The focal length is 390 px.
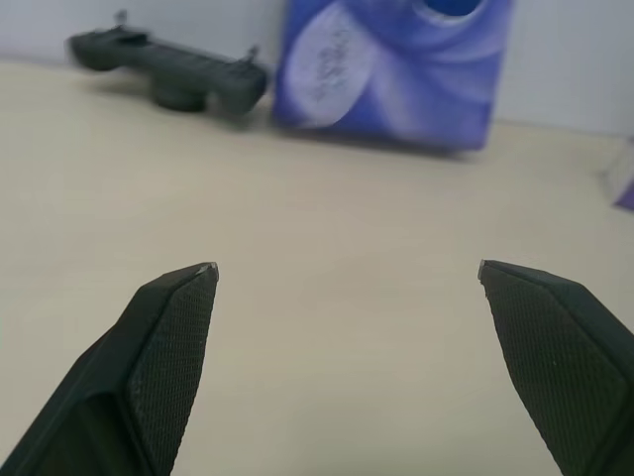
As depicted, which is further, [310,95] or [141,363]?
[310,95]

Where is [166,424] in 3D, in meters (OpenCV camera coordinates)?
(-0.027, 0.034, 0.070)

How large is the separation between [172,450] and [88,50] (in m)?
0.444

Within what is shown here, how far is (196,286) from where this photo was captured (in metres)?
0.088

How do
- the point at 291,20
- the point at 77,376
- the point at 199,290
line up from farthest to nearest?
the point at 291,20, the point at 199,290, the point at 77,376

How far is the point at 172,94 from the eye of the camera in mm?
420

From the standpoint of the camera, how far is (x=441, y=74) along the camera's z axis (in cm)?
41.3

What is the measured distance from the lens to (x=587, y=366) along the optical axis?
0.211 ft

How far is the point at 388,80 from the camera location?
405mm

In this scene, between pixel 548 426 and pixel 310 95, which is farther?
pixel 310 95

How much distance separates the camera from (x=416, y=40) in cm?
40.2

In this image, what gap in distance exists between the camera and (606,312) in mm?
67

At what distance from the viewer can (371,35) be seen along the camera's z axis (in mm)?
393

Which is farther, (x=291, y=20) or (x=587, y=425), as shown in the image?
(x=291, y=20)

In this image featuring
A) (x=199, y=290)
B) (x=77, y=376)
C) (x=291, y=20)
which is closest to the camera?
(x=77, y=376)

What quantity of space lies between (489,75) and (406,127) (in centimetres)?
11.1

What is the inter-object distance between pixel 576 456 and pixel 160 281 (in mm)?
85

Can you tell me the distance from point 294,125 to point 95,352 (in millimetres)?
380

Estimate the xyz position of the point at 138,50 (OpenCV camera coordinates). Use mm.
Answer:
(-183, -193, 394)

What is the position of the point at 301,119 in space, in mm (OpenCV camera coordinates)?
(-15, -123, 403)

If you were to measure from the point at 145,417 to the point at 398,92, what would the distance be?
40.9 centimetres

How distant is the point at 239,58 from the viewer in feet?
1.640
